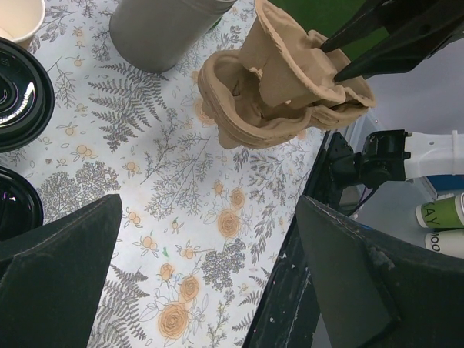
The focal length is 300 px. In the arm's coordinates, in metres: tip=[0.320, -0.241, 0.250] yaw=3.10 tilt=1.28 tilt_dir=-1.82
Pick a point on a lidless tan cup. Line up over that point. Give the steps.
Lidless tan cup: at (8, 5)
Spot straight below the gripper: (89, 238)
Gap right in the picture ~ -0.117 m
Gap up in the picture ~ 0.196 m
Picture right, in the arm's axes = (cos(yaw), sin(yaw)) = (cos(3.10), sin(3.10)) = (-0.999, 0.042)
Picture up, in the arm's axes = (-sin(yaw), cos(yaw)) = (-0.042, -0.999)
Move = gap right * picture right + gap up * picture up = -0.117 * (-0.999, 0.042) + 0.196 * (-0.042, -0.999) = (0.109, -0.201) m
Target = tip + move = (0.320, -0.241) + (0.109, -0.201) = (0.429, -0.442) m
Length of the move = sqrt(0.109**2 + (-0.201)**2) = 0.229 m
Lined up before moving (within 0.02 m)? 0.229 >= 0.02, so no
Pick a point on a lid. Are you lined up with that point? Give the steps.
Lid: at (11, 85)
Spot straight below the gripper: (89, 238)
Gap right in the picture ~ -0.096 m
Gap up in the picture ~ 0.094 m
Picture right, in the arm's axes = (cos(yaw), sin(yaw)) = (cos(3.10), sin(3.10)) = (-0.999, 0.042)
Picture up, in the arm's axes = (-sin(yaw), cos(yaw)) = (-0.042, -0.999)
Move = gap right * picture right + gap up * picture up = -0.096 * (-0.999, 0.042) + 0.094 * (-0.042, -0.999) = (0.092, -0.098) m
Target = tip + move = (0.320, -0.241) + (0.092, -0.098) = (0.412, -0.339) m
Length of the move = sqrt(0.092**2 + (-0.098)**2) = 0.134 m
Lined up (within 0.02 m)? 0.134 >= 0.02, so no
